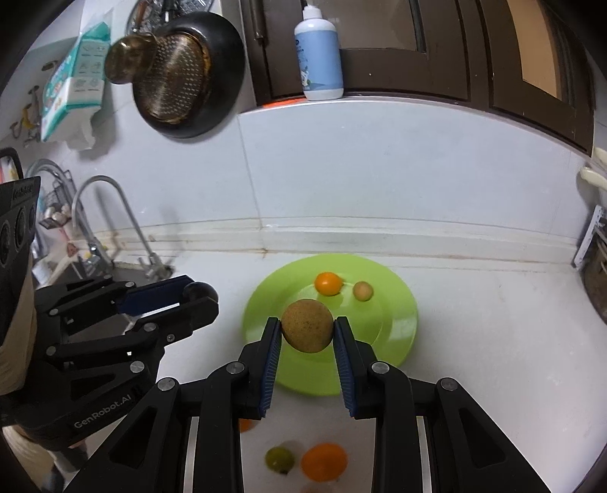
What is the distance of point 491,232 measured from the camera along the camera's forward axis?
1.035 ft

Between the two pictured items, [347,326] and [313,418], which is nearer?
[347,326]

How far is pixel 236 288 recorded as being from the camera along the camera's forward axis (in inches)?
14.35

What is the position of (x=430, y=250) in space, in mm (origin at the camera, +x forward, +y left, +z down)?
(358, -209, -18)

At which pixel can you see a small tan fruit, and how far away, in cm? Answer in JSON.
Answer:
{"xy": [363, 291], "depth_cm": 29.8}

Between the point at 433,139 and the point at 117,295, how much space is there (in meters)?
0.39

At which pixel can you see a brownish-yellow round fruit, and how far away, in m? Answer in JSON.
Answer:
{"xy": [307, 330], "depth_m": 0.111}

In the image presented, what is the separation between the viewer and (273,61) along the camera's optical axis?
0.908 ft

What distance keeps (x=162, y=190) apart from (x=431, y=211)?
51.0cm

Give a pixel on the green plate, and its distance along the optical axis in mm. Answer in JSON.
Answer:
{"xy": [394, 334], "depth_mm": 249}

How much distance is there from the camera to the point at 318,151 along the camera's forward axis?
312 mm

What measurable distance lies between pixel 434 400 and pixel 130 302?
0.17 m

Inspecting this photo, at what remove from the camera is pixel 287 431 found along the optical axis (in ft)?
0.62

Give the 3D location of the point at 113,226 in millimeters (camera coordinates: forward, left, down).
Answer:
(515, 573, -102)

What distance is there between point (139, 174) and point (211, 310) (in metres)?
0.45

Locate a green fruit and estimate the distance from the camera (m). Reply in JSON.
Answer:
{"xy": [279, 458], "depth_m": 0.149}

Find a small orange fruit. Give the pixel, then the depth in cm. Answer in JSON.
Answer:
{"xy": [327, 283], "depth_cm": 30.9}

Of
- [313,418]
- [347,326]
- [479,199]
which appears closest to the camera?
[347,326]

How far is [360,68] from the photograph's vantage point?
26.7 centimetres

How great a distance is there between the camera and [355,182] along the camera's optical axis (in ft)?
1.09

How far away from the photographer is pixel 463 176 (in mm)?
278

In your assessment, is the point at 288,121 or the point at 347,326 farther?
the point at 288,121
